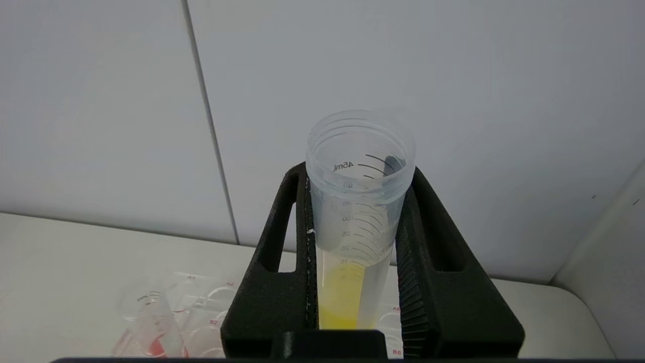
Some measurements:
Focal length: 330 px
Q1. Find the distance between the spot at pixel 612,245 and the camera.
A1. 0.332m

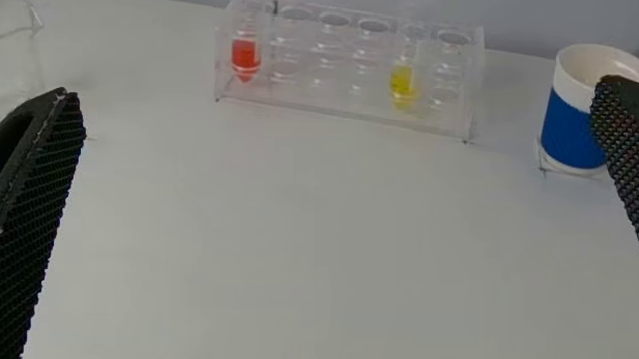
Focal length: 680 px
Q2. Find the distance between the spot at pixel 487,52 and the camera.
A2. 0.733m

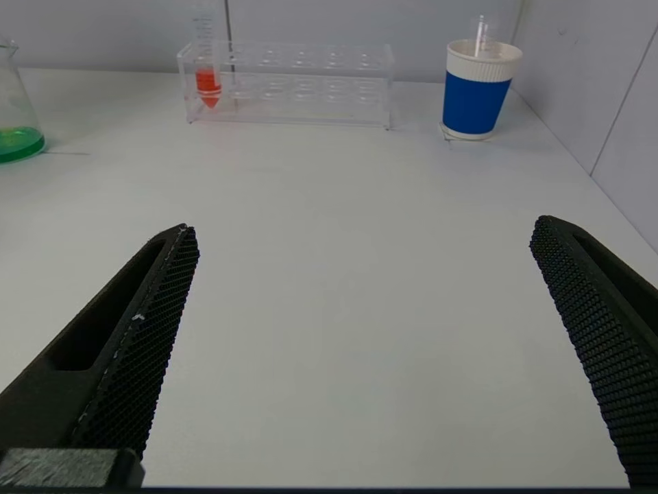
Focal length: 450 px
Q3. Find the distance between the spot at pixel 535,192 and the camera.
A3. 0.421m

